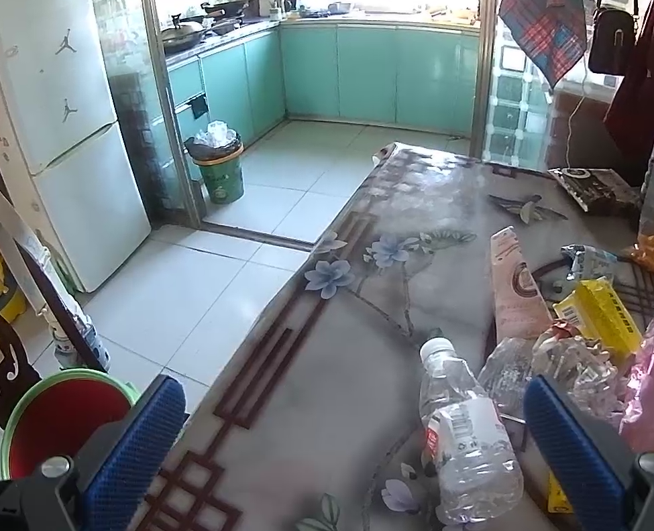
Find the depth of the surface at (84, 231). Measure in inches. approximately 59.8 inches
What's the range from the camera to the surface at (249, 491)? Measure in inches. approximately 11.8 inches
From this vantage point, how far off is the surface at (513, 60)? Measure in inches. approximately 38.5 inches
What's farther from the viewpoint: the surface at (337, 72) or the surface at (494, 513)? the surface at (337, 72)
Which of the surface at (428, 167) or the surface at (219, 167) is the shorter distance from the camera? the surface at (428, 167)
